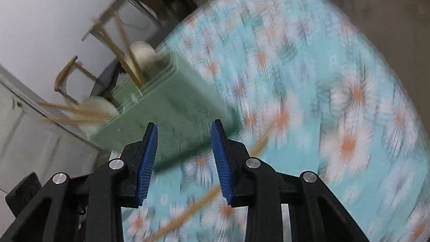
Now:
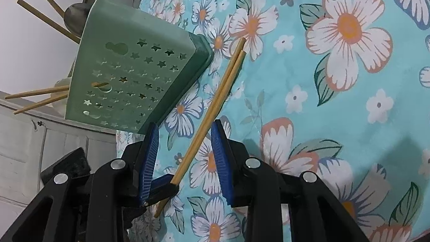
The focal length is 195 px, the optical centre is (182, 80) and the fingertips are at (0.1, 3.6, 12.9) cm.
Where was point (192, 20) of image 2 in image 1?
[227, 88]
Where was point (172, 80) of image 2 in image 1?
[202, 137]
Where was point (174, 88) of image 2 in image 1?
[199, 142]
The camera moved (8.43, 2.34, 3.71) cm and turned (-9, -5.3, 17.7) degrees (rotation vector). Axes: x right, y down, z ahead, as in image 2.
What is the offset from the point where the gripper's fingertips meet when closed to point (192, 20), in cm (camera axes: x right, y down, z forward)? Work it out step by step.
Same point in image 1: (227, 88)
Lens distortion: small
With the camera's turn undone = (227, 88) rotated by (9, 5.3, -17.7) degrees = (242, 40)
Shift in x = 242 − 192 = 50 px
Pixels from centre = 242 − 182 = 60 px
Depth = (focal length × move right − pixels from centre × move ahead) / shift = (195 × 8.43 − 60 × 3.71) / 50 = (1643.85 − 222.6) / 50 = 1421.25 / 50 = 28.4 cm
Right of the camera ≈ 1.5 cm
Down from the camera ≈ -9.0 cm
Offset = (right, down, depth) − fingertips = (1.5, -9.0, 28.4) − (0.1, 3.6, 12.9) = (1.4, -12.6, 15.5) cm
Between the fingers? no
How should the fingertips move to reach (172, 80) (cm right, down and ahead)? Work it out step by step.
Same point in image 1: (202, 137)
Lens distortion: small
With the camera's turn undone = (202, 137) rotated by (9, 5.3, -17.7) degrees = (231, 95)
Shift in x = 231 − 172 = 59 px
Pixels from centre = 231 − 182 = 49 px
Depth = (focal length × move right − pixels from centre × move ahead) / shift = (195 × 8.43 − 49 × 3.71) / 59 = (1643.85 − 181.79) / 59 = 1462.06 / 59 = 24.8 cm
Right of the camera = (x − centre x) × depth / focal length = (172 − 182) × 24.8 / 195 = -1.3 cm
Down from the camera = (y − centre y) × depth / focal length = (80 − 80) × 24.8 / 195 = 0.0 cm
Offset = (right, down, depth) − fingertips = (-1.3, 0.0, 24.8) − (0.1, 3.6, 12.9) = (-1.4, -3.6, 11.9) cm
Between the fingers? no
